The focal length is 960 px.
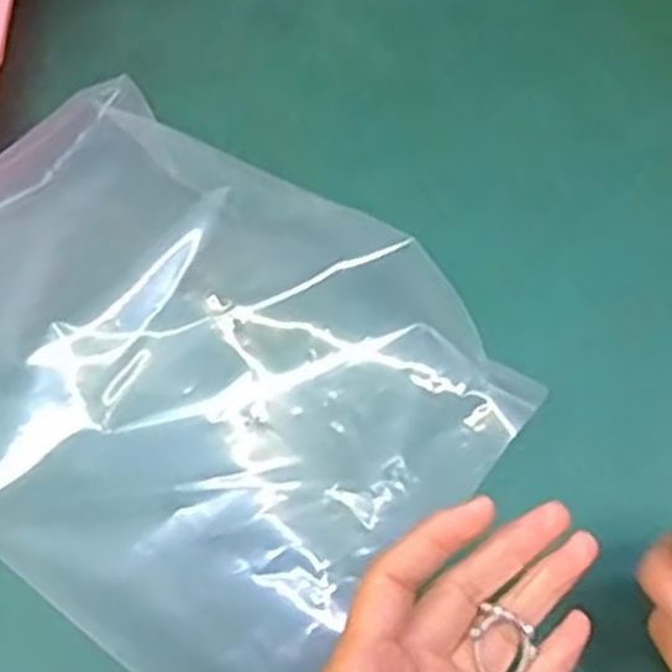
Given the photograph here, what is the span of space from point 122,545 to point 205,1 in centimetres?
32.8

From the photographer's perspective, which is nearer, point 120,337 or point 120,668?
point 120,668

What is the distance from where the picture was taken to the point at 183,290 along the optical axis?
0.41 meters

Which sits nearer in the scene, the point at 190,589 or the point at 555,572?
the point at 555,572

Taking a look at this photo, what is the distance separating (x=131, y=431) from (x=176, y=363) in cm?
3.4

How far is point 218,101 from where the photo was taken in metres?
0.51

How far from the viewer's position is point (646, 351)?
438 millimetres

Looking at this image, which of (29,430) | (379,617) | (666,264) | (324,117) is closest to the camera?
(379,617)

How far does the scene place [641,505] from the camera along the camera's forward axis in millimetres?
396

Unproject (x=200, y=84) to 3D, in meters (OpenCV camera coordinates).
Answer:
(-0.074, -0.133, 0.521)

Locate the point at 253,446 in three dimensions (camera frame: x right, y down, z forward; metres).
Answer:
(-0.034, 0.045, 0.380)

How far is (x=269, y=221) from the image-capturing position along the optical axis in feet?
1.37

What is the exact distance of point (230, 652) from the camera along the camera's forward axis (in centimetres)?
35.0

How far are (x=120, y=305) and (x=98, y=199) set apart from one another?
0.211 ft

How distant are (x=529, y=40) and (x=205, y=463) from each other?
30.3 centimetres

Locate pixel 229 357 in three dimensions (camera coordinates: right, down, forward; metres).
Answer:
(-0.045, 0.009, 0.394)

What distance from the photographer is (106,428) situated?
390mm

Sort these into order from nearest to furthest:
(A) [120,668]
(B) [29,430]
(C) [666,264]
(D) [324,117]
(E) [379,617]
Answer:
1. (E) [379,617]
2. (A) [120,668]
3. (B) [29,430]
4. (C) [666,264]
5. (D) [324,117]

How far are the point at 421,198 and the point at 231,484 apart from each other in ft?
0.59

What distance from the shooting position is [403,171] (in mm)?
489

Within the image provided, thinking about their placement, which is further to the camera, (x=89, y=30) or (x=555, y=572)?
(x=89, y=30)

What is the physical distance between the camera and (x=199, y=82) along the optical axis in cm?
52.2

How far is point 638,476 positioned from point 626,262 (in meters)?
0.11
